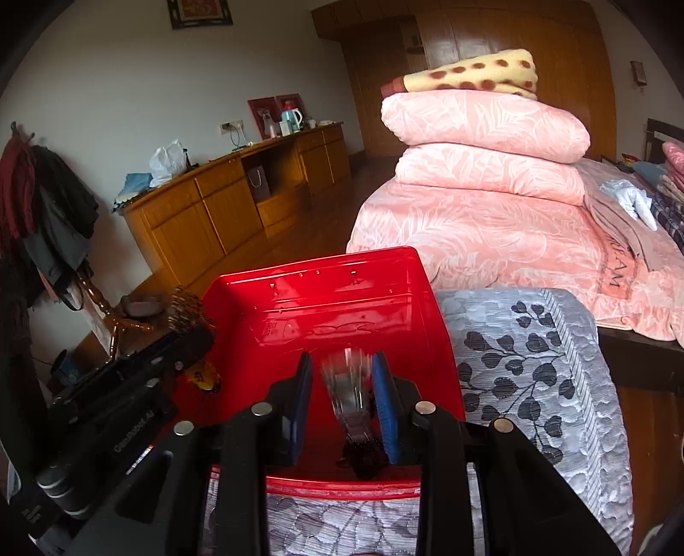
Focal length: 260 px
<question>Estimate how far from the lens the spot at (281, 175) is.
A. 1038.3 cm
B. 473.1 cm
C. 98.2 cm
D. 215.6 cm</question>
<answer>D.</answer>
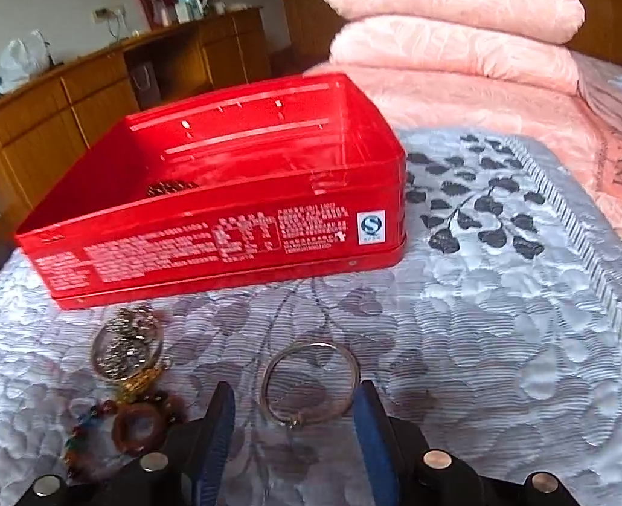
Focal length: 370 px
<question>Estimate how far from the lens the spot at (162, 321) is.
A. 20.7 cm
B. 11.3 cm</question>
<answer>A.</answer>
